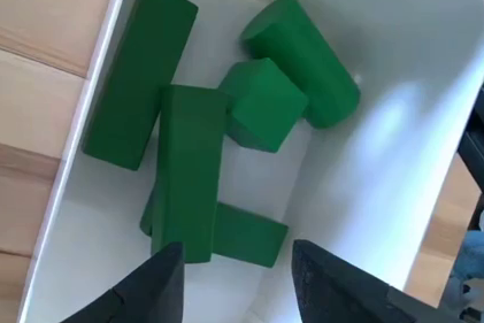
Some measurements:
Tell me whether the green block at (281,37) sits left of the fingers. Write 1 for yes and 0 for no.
0
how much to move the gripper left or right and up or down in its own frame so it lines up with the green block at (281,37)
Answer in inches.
0.9 to the right, 2.4 up
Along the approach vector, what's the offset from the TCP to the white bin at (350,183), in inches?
3.2
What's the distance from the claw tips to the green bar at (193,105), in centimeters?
7.0
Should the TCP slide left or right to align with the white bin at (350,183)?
right
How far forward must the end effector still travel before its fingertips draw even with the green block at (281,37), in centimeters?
8.7
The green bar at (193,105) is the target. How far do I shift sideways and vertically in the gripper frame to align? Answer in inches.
0.6 to the left, 1.4 up
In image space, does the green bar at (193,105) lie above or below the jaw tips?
above
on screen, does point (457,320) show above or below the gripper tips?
below
